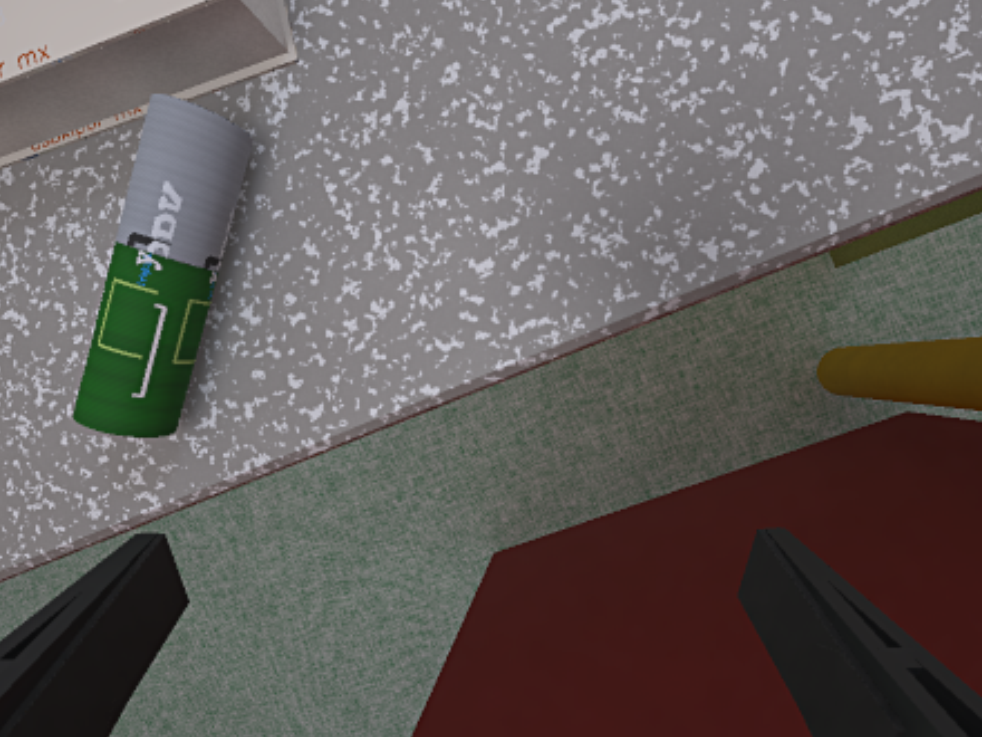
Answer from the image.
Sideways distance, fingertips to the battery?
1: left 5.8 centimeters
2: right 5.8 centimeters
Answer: 1
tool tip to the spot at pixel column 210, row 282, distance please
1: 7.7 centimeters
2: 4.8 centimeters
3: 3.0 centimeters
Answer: 1
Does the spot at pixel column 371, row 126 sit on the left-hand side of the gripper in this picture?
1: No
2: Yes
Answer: 2
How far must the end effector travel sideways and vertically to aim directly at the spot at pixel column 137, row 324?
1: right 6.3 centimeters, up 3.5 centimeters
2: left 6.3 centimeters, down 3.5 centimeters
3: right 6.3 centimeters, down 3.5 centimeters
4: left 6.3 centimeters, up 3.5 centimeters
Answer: 4
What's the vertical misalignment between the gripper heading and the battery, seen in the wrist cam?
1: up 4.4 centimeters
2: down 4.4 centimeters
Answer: 1
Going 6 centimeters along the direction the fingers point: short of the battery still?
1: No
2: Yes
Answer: 1
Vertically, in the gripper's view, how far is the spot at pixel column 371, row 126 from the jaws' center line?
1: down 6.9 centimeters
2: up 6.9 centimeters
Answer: 2
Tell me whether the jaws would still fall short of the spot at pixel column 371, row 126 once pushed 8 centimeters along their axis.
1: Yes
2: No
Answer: 2
